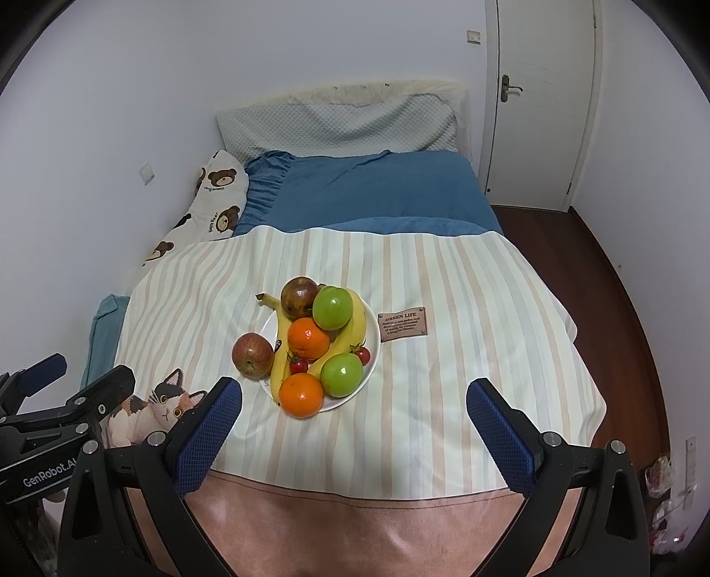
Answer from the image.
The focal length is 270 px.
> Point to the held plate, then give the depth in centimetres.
The camera can't see the held plate from here.
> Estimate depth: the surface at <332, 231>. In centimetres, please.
approx. 51.8 cm
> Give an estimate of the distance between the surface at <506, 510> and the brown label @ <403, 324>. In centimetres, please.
approx. 30.2 cm
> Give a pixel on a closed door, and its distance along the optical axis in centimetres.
<542, 102>, 106.1 cm
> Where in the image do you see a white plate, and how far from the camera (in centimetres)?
<374, 349>, 37.9 cm
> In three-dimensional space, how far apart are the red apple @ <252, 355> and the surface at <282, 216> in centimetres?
approx. 91.0 cm
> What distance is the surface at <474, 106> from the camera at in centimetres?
approx. 120.9 cm
